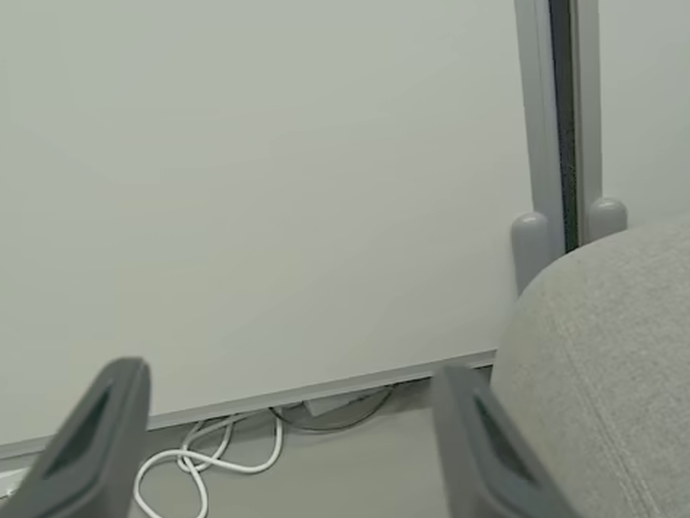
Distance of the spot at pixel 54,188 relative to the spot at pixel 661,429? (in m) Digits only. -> 0.634
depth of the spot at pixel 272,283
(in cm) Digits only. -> 79.1
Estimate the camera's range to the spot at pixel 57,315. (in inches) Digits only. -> 31.5
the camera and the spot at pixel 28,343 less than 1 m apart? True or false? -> True.
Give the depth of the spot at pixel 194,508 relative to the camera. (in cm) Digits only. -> 81.0
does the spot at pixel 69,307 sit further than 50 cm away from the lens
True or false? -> True.
